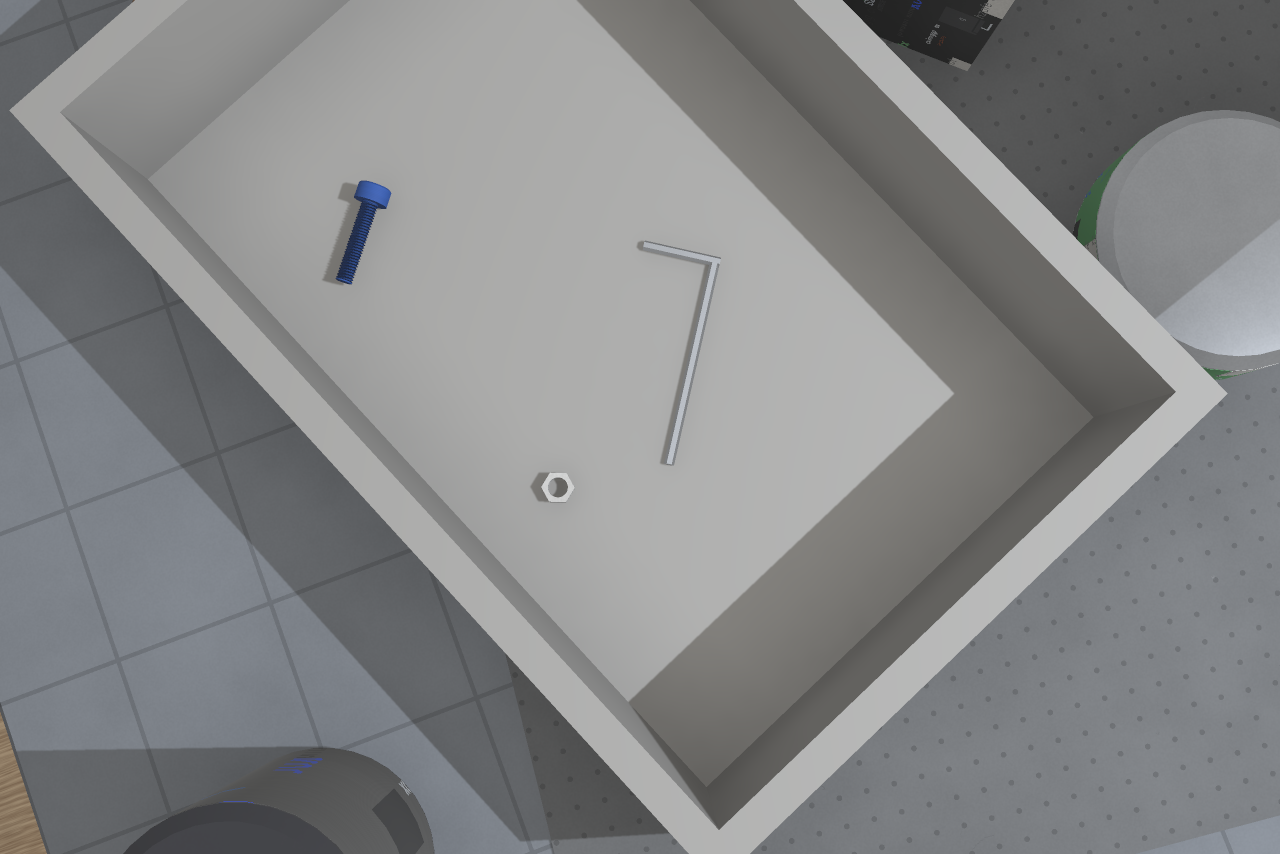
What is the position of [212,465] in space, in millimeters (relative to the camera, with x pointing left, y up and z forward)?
(145, -13, 469)

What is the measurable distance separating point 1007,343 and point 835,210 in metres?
0.074

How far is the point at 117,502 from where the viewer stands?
0.468 metres

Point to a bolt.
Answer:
(361, 228)

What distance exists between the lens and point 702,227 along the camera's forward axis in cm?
47.2

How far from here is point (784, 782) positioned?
1.261 ft

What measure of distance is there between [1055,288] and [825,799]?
18.2 cm

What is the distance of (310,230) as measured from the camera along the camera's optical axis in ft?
1.550

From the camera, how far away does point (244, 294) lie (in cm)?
44.2

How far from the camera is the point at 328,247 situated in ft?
1.548

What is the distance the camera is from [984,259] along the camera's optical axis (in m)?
0.438

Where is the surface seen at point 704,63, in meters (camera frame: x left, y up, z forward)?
(-0.022, 0.125, 0.478)

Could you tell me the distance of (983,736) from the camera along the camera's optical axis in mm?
459

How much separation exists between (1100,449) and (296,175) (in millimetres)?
278

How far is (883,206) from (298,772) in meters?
0.263

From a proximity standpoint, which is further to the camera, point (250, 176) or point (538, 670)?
point (250, 176)
